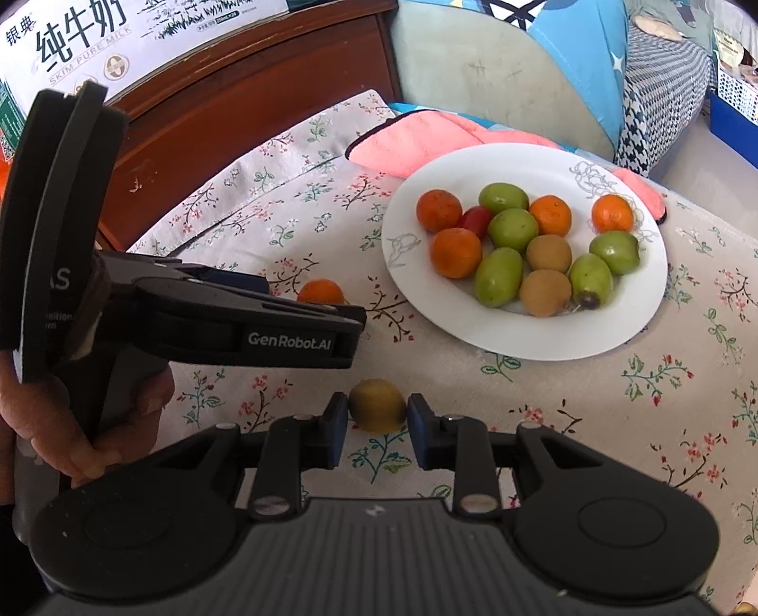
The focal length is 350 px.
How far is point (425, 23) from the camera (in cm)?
32.8
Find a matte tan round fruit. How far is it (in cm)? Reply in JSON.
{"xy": [545, 289], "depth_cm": 17.2}
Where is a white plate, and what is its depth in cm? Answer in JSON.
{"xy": [540, 169], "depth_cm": 24.8}
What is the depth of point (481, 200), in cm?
22.7
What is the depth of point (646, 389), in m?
0.149
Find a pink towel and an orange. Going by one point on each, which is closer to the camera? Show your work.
Pink towel: pixel (417, 138), depth ~ 29.9 cm
Orange: pixel (456, 249), depth ~ 19.6 cm
Comparison: 19.6 < 29.9
Answer: orange
